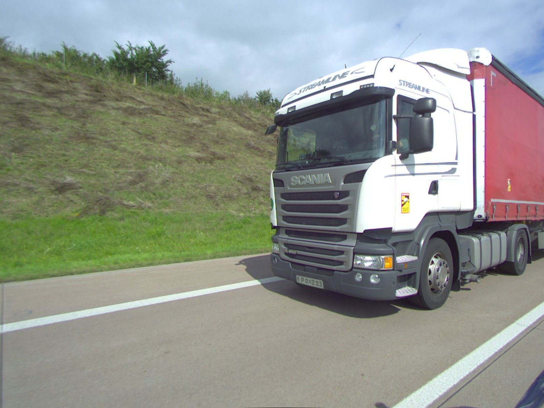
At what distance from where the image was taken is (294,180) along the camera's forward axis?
581 cm

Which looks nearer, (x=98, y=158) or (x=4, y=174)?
(x=4, y=174)

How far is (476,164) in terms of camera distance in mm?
5471

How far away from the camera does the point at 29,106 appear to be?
16156 mm

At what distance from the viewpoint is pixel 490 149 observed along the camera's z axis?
5.72m

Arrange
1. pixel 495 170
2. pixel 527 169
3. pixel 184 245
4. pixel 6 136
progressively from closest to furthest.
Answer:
pixel 495 170
pixel 527 169
pixel 184 245
pixel 6 136

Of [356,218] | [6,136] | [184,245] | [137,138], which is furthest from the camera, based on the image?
[137,138]

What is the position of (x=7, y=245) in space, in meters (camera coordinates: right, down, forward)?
(-7.15, 1.08, 9.46)

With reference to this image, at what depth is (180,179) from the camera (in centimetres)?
1585

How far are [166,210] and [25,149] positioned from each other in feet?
19.2

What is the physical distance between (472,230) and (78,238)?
34.2 ft

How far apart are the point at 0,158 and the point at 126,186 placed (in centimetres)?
418

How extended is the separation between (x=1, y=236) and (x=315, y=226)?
368 inches

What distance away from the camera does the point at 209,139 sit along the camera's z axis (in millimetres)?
20953

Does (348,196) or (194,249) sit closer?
(348,196)

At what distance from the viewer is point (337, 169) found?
491cm

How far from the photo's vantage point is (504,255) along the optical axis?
6.38 metres

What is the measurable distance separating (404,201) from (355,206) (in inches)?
28.1

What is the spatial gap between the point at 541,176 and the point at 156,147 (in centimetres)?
1580

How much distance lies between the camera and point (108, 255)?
9068 mm

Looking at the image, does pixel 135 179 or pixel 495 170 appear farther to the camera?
pixel 135 179

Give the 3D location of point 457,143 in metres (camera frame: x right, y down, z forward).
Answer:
(2.89, -0.90, 5.12)

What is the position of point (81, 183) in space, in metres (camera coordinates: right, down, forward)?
(-7.18, -0.74, 13.03)
